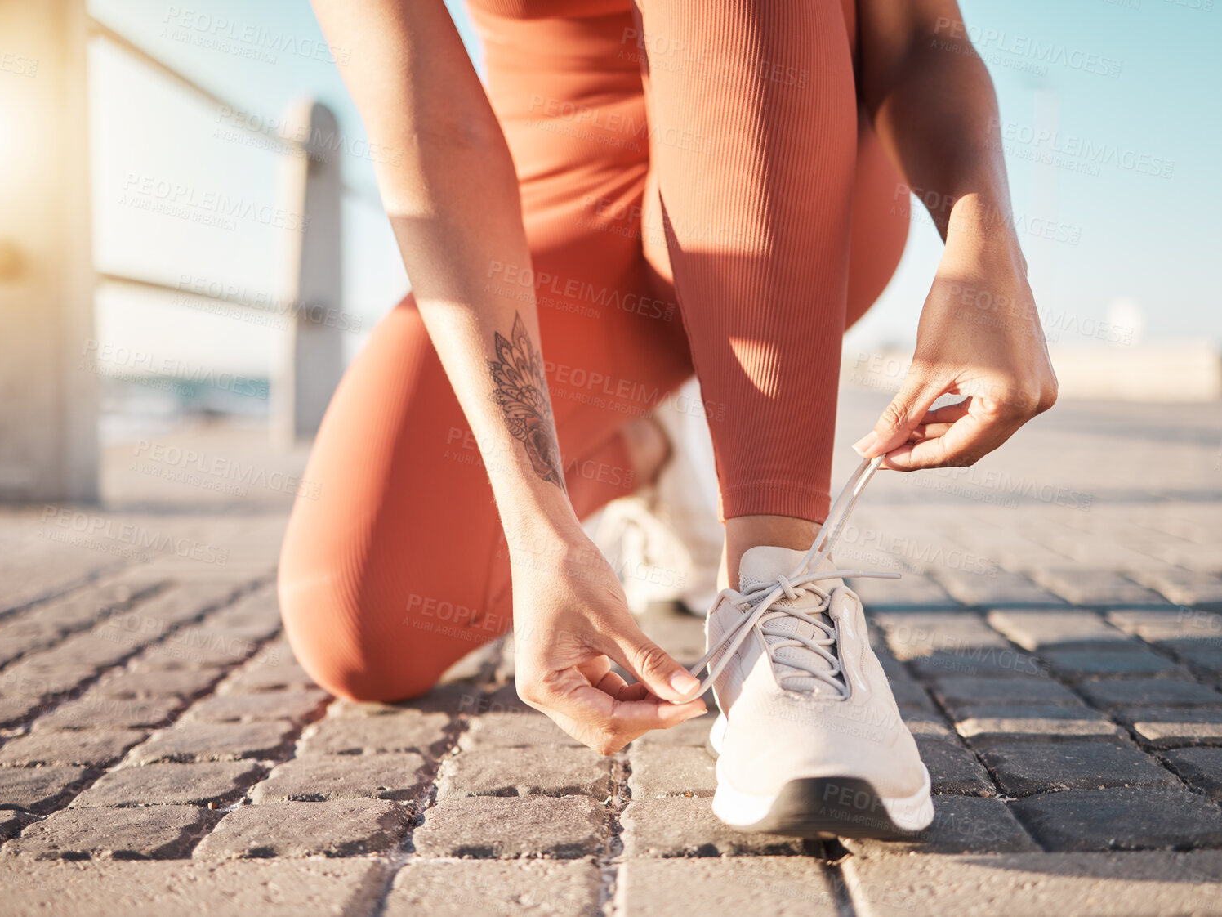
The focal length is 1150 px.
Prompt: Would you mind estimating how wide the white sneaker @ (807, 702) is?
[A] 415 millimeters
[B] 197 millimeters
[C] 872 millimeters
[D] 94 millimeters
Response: [D]

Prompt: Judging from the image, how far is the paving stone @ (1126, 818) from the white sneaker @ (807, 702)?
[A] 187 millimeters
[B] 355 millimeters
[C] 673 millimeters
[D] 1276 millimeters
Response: [A]

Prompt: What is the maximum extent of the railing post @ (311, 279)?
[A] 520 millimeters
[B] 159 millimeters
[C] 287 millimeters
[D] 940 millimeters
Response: [D]

